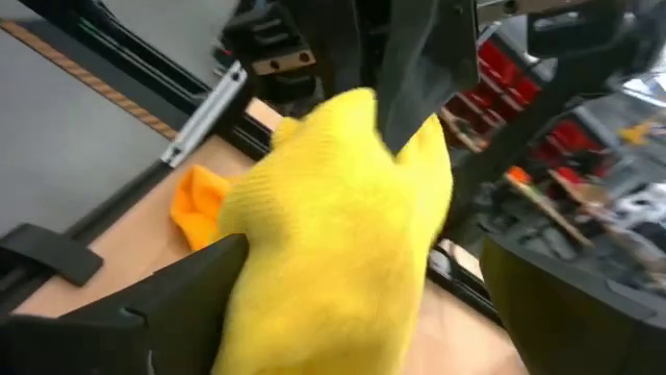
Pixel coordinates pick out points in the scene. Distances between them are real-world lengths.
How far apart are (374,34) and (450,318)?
483 millimetres

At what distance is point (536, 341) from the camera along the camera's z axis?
8.2 centimetres

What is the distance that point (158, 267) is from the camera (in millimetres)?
283

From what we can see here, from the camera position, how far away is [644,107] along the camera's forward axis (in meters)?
3.722

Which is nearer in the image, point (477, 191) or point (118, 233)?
point (118, 233)

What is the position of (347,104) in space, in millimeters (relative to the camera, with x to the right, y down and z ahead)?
(3, -26, 104)

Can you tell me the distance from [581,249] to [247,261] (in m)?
3.817

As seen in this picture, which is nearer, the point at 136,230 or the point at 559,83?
the point at 136,230

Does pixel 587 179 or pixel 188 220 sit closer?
pixel 188 220

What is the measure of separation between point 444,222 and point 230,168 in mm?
311

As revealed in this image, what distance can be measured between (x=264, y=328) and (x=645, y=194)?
12.332 feet

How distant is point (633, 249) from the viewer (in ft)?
9.516

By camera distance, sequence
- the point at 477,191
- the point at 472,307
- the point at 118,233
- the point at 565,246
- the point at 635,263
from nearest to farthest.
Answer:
the point at 118,233 → the point at 477,191 → the point at 472,307 → the point at 635,263 → the point at 565,246

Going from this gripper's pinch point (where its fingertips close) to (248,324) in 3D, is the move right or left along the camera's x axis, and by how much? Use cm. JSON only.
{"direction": "left", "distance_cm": 3.1}

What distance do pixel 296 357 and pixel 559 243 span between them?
4106 mm

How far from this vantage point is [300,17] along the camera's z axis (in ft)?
0.455

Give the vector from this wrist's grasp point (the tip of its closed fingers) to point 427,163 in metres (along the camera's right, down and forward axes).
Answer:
(0.024, -0.029, 0.019)

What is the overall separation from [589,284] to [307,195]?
0.220 ft

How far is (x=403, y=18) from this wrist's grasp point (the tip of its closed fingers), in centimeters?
8.2

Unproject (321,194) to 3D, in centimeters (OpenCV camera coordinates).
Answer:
(-0.4, 0.1, 8.8)

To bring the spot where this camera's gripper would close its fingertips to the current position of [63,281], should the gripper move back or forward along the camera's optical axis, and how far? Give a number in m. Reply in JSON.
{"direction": "forward", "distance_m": 0.125}

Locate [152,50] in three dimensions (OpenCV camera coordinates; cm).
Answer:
(-26.4, -19.9, 47.9)

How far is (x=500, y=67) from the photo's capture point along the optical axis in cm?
328.9

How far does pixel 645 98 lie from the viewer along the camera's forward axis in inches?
146.36

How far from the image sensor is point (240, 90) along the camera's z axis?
414 millimetres

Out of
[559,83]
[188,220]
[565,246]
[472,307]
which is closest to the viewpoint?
[188,220]

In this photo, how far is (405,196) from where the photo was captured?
97mm
